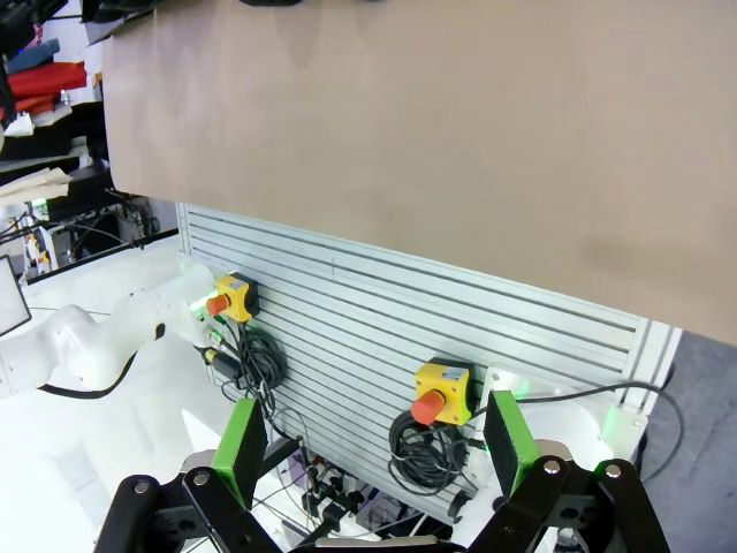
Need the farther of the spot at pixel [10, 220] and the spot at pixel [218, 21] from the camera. the spot at pixel [10, 220]
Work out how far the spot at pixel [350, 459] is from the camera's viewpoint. approx. 34.6in
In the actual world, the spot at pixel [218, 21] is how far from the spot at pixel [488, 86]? approx. 16.0in
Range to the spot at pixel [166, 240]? approx. 47.6in
